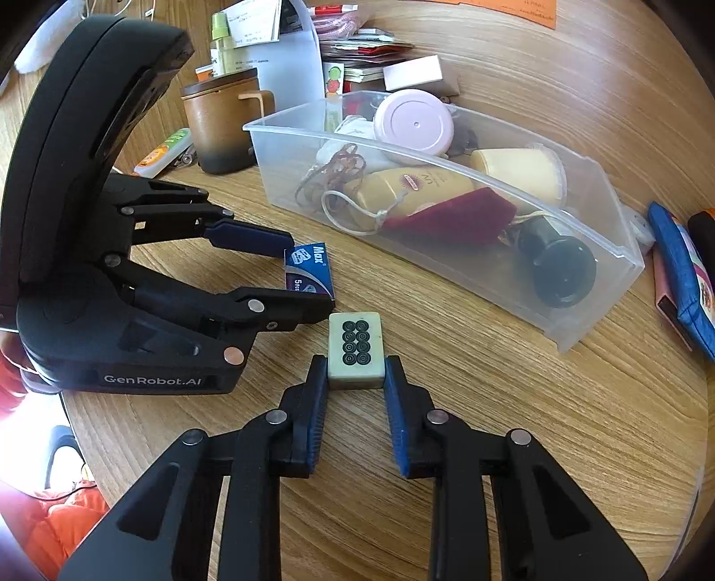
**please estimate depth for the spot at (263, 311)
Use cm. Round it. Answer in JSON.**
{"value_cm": 11}

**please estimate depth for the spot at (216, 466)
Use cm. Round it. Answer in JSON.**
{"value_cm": 6}

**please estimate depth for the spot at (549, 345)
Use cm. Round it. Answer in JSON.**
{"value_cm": 13}

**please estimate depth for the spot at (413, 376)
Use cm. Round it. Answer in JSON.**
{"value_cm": 13}

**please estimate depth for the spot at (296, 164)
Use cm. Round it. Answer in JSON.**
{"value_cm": 17}

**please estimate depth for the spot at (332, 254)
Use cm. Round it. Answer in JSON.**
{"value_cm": 18}

